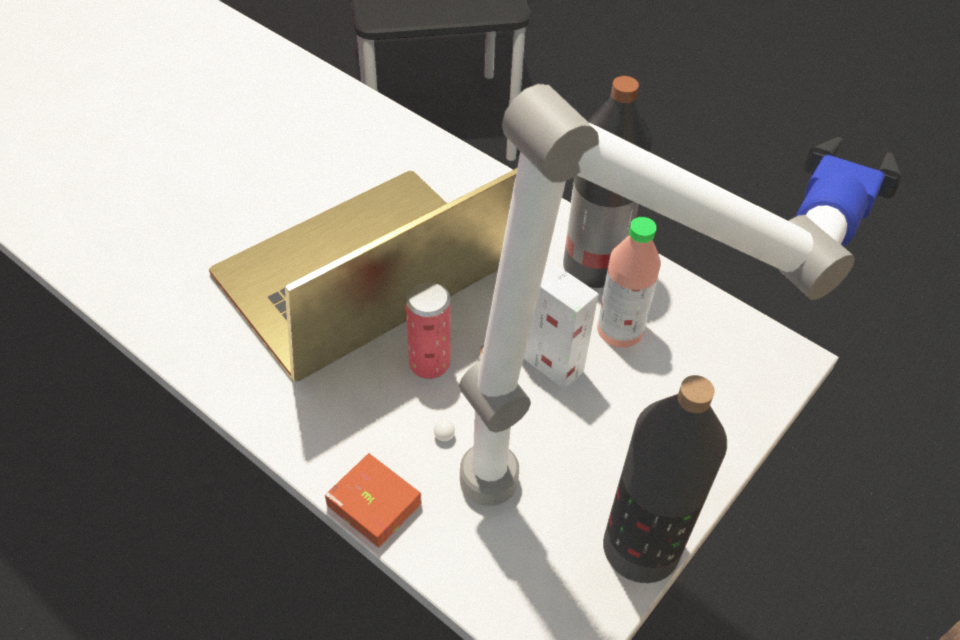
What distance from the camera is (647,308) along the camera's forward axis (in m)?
1.212

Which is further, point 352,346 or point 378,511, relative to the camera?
point 352,346

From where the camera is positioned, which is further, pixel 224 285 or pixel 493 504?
pixel 224 285

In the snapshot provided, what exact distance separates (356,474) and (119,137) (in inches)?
29.19

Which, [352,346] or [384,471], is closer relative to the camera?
[384,471]

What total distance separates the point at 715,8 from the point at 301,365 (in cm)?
253.6

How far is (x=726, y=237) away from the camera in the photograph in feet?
2.666

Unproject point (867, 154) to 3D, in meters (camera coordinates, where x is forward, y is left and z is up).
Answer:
(2.770, -1.124, 0.480)

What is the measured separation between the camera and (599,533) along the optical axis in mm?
1089

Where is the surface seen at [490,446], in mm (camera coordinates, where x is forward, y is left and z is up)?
(1029, -11, -136)

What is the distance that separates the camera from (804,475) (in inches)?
82.29

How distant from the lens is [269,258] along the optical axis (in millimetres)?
1326

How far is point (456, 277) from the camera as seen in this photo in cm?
126.9

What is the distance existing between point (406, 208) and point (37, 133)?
0.608 m

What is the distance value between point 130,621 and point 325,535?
1.320 feet

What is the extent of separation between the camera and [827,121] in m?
2.860

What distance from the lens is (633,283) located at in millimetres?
1160
